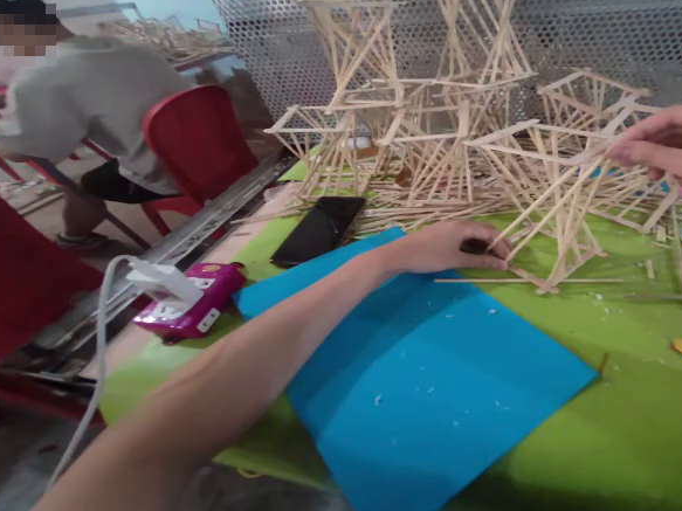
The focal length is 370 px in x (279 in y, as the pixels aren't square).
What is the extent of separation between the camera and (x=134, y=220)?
2431mm

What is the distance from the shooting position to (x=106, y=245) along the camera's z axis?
2204 mm

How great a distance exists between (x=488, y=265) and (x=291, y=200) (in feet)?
1.123

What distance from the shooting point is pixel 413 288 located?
0.394 metres

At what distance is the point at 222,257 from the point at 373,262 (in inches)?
9.29

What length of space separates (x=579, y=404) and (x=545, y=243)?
0.219m

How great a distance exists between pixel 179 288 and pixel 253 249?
0.131 m

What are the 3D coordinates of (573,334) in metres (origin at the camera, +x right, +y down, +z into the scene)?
(0.208, 0.096, 0.306)

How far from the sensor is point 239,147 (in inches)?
66.91

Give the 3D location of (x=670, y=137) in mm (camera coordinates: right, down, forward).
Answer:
(246, -117, 219)

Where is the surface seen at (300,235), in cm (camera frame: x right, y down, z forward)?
(-9.5, -7.1, 98.5)

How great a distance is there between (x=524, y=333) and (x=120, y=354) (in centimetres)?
39.0

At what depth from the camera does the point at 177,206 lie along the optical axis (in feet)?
5.322

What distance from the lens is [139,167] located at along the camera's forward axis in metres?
1.341

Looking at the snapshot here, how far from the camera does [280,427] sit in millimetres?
334

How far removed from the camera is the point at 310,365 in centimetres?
35.5

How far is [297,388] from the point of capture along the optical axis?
1.116 ft
